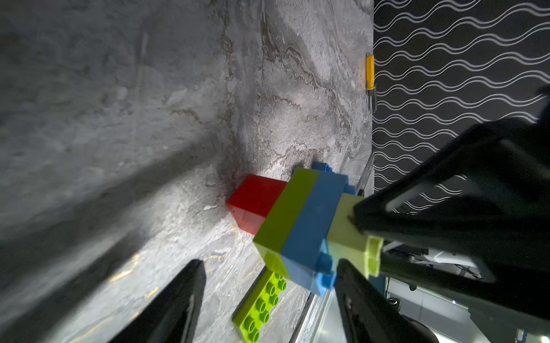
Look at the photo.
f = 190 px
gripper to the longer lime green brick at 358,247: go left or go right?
For alignment with the longer lime green brick at 358,247, the direction of travel is right.
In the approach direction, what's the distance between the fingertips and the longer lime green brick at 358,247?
Depth-wise, along the approach, the longer lime green brick at 358,247 lies in front of the fingers by 5 mm.
